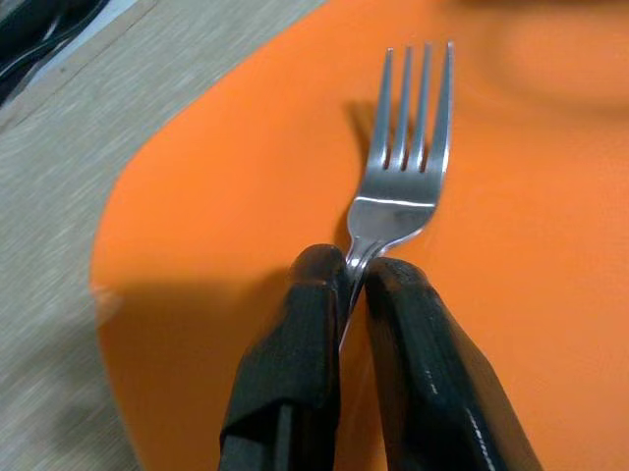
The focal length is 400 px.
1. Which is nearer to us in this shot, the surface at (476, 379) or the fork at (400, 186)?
the surface at (476, 379)
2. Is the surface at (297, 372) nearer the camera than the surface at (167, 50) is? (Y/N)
Y
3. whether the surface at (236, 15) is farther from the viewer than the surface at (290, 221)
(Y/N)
Y
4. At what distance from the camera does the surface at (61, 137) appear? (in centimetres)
24.5 cm
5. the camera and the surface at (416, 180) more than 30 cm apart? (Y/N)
N
